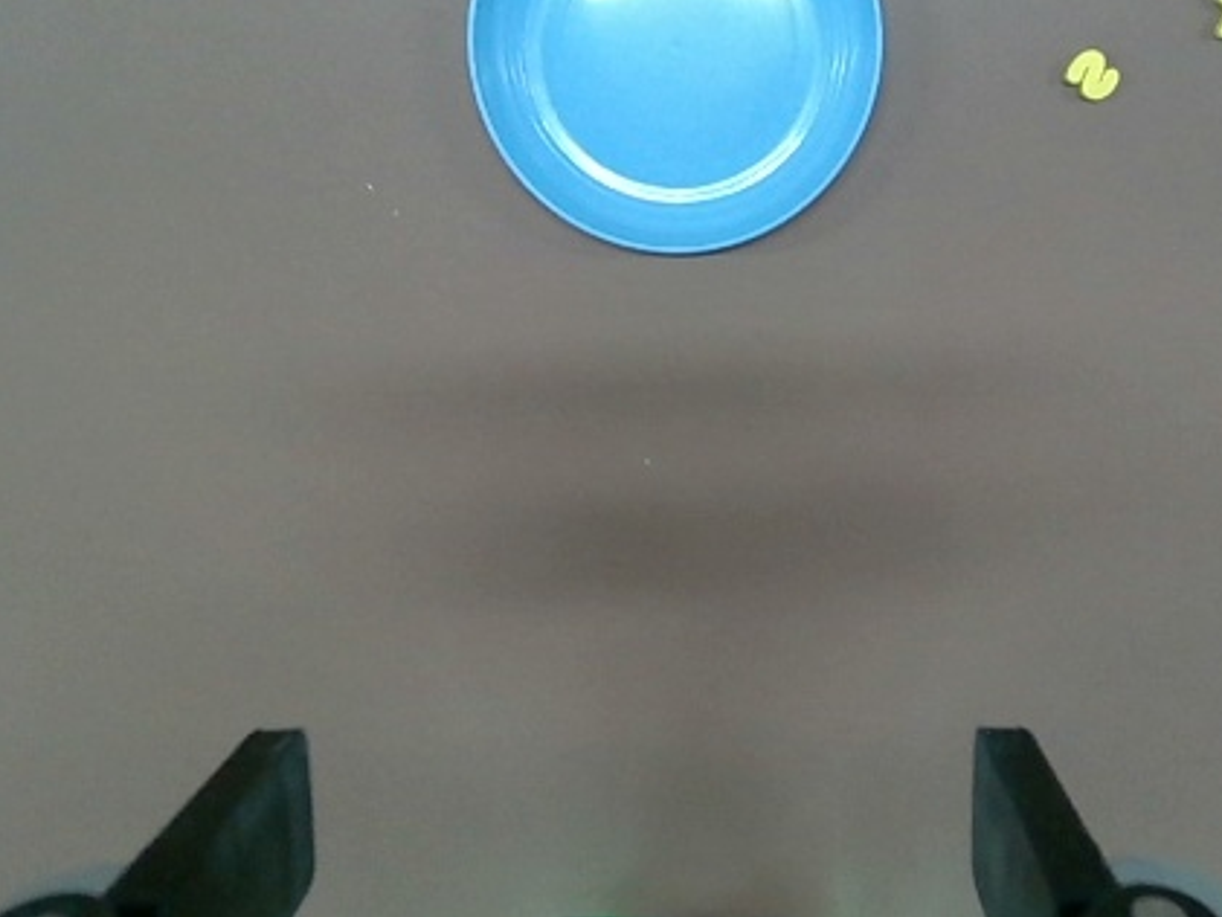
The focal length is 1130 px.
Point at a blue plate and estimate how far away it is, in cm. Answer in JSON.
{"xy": [671, 4], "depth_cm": 54.7}
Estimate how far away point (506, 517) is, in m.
0.609
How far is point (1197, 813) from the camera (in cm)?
64.3
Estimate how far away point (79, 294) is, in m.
0.586
